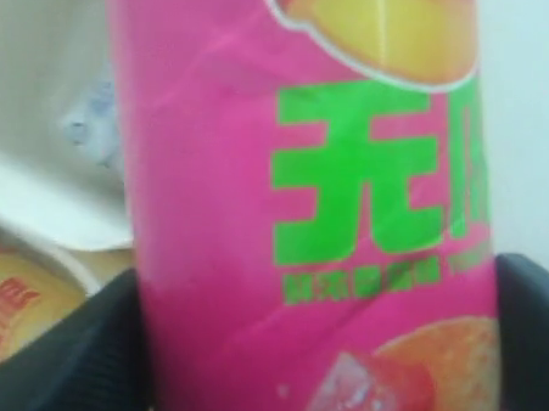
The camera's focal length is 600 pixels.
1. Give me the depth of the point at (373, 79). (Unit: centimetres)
8.3 cm.
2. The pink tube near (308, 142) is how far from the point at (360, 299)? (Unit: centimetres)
2.4 cm.
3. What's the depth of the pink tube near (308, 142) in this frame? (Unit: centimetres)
8.4 cm.
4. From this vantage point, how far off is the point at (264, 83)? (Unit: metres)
0.084 m.
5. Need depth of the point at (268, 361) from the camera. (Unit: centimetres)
8.6 cm.
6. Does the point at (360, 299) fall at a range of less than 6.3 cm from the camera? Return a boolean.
False
